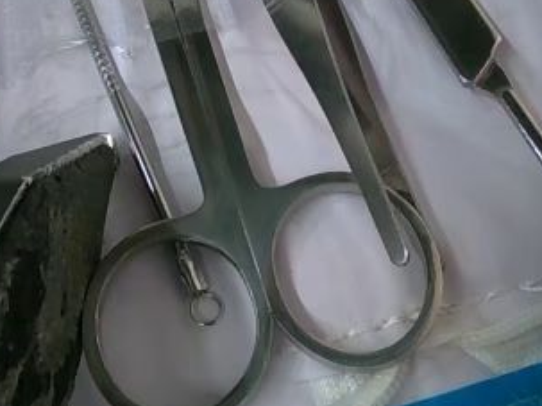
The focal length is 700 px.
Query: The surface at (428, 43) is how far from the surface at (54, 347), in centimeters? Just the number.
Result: 6.7
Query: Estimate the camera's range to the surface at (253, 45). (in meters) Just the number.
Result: 0.110
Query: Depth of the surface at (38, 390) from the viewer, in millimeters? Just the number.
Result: 78
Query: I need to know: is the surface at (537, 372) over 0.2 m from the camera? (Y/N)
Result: N
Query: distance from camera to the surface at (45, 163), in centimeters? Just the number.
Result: 8.8
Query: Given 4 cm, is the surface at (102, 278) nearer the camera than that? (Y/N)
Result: N
